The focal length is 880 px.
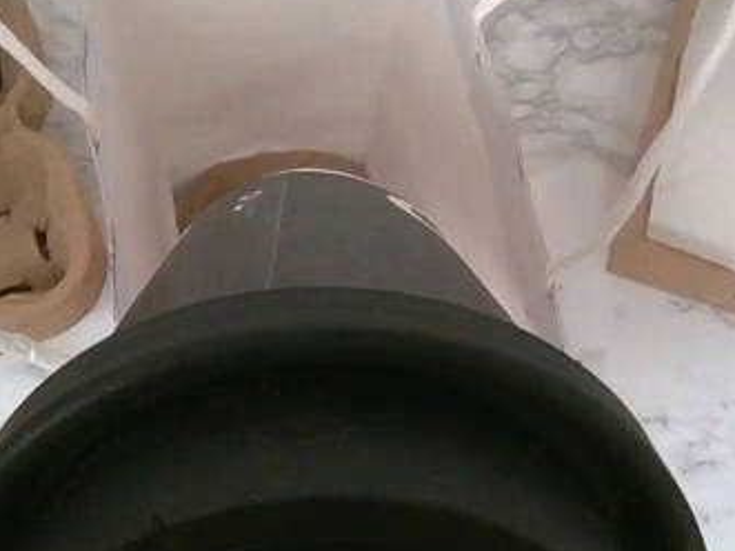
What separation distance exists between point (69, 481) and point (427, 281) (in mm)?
51

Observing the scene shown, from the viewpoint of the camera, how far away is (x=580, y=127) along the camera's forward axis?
53.8cm

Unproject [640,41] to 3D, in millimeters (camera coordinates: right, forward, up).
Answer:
(169, 556, 145)

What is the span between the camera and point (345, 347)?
8.0 cm

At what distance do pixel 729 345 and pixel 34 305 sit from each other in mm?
378

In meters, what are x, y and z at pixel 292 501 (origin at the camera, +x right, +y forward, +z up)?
(-0.006, 0.070, -0.018)

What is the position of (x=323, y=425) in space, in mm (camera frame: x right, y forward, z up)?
(-4, 78, -13)

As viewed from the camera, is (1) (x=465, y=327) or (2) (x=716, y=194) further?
(2) (x=716, y=194)

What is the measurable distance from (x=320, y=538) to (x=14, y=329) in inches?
15.14

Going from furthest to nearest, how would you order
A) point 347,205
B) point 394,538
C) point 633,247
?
point 633,247
point 347,205
point 394,538

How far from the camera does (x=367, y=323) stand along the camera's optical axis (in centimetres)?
8.0

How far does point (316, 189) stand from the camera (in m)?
0.155

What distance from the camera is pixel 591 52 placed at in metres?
0.552

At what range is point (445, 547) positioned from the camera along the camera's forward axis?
0.073 meters

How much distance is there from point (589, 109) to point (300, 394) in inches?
19.45

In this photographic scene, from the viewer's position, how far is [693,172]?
0.499 meters

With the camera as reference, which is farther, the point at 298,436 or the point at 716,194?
the point at 716,194

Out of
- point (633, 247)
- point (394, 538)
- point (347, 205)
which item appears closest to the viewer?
point (394, 538)

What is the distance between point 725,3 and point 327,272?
502mm

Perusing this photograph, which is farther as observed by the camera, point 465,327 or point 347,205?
point 347,205

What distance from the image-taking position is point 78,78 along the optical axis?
20.99 inches

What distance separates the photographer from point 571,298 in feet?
1.667
